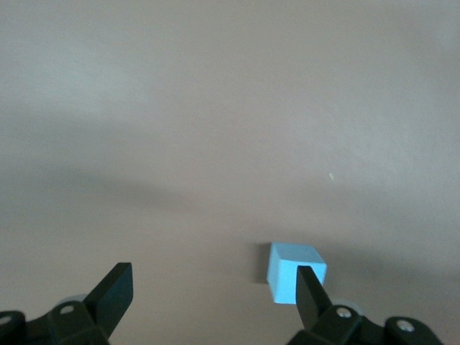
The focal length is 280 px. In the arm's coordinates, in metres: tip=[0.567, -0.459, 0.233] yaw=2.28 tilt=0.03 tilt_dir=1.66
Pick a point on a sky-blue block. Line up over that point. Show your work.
Sky-blue block: at (288, 256)
Where the gripper would land: (221, 202)
Offset right in the picture: about 0.085 m
Offset up in the picture: about -0.064 m
Picture right, in the arm's axes = (cos(yaw), sin(yaw)) = (cos(2.28), sin(2.28)) = (-0.651, 0.759)
Picture up, in the arm's axes = (-sin(yaw), cos(yaw)) = (-0.759, -0.651)
Move = offset right * picture right + offset up * picture up = 0.085 * (-0.651, 0.759) + (-0.064) * (-0.759, -0.651) = (-0.007, 0.106) m
New position = tip + move = (0.567, -0.459) + (-0.007, 0.106) = (0.560, -0.353) m
Distance to move = sqrt((-0.007)^2 + 0.106^2) = 0.106 m
Lined up before moving (within 0.02 m)? 0.106 >= 0.02, so no
